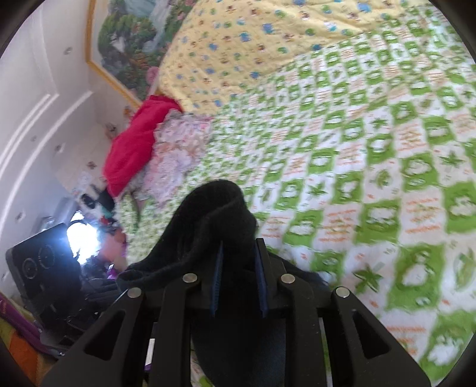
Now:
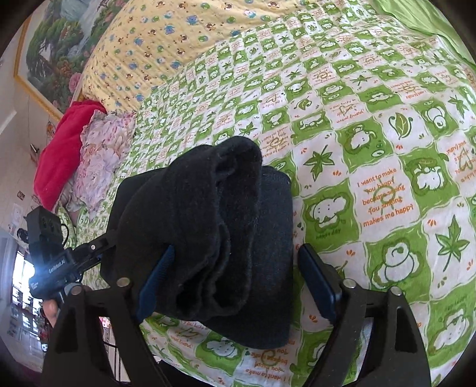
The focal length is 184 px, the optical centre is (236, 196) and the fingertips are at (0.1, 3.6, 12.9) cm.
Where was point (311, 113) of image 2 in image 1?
[387, 200]
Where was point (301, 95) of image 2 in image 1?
[382, 162]
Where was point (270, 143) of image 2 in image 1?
[333, 225]
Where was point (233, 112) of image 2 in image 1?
[307, 159]
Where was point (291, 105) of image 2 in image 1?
[369, 174]
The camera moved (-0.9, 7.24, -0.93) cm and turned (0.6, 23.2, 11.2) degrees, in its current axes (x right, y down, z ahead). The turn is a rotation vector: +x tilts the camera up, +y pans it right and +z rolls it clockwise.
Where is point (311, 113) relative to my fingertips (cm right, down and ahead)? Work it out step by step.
Same point in image 1: (387, 200)
Lens distortion: too large to triangulate
Depth ~ 16.7 cm
Right of the camera ~ 8.0 cm
Down from the camera ~ -8.7 cm
Offset = (right, down, depth) - fingertips = (8.0, -8.7, 16.7) - (0.1, 3.6, 12.9) = (7.9, -12.3, 3.8) cm
If I closed now, would that point be between the fingertips? no
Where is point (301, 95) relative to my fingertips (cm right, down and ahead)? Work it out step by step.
Same point in image 1: (382, 162)
Lens distortion: too large to triangulate
Depth ~ 19.5 cm
Right of the camera ~ 8.2 cm
Down from the camera ~ -12.6 cm
Offset = (right, down, depth) - fingertips = (8.2, -12.6, 19.5) - (0.1, 3.6, 12.9) = (8.1, -16.2, 6.6) cm
If I closed now, would that point be between the fingertips? no
